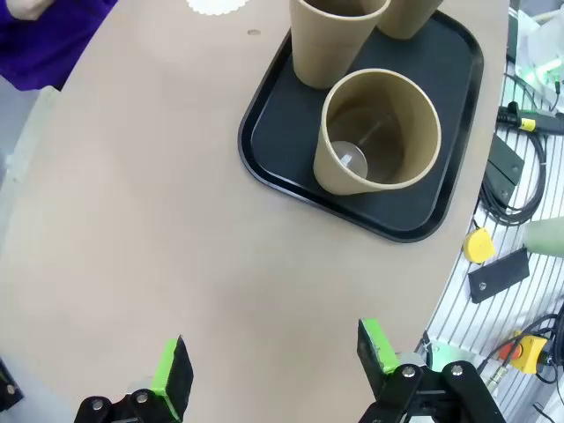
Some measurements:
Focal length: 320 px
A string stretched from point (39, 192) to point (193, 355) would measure 0.294 m.
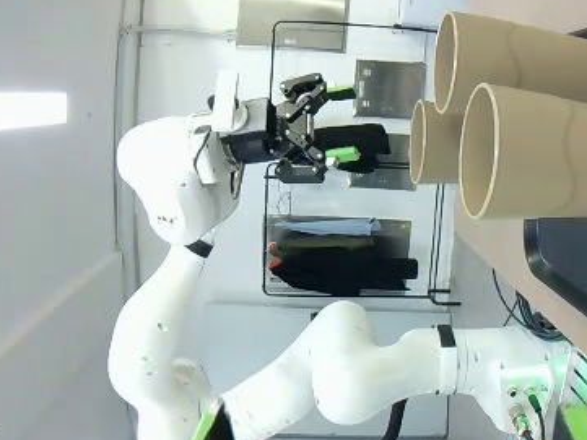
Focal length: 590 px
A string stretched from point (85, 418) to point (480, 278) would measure 2.781 m.
